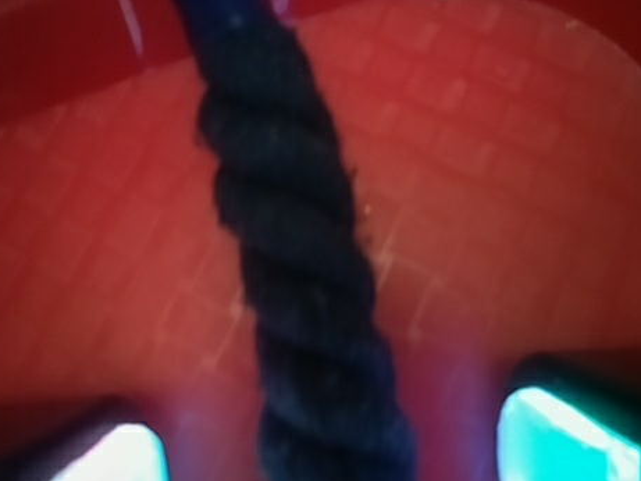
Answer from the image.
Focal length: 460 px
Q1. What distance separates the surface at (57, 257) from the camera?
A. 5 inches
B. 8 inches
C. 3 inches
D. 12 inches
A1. C.

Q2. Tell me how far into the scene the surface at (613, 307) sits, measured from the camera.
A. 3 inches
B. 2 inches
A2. A.

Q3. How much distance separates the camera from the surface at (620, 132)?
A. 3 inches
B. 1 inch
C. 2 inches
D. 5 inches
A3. A.

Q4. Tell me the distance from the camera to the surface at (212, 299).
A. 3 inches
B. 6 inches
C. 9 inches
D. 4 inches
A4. A.

